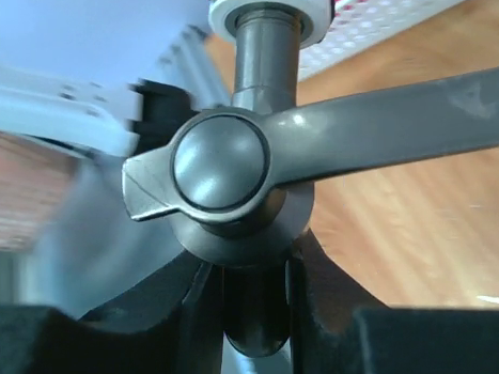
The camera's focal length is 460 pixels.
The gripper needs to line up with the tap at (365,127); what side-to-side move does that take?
Right 23 millimeters

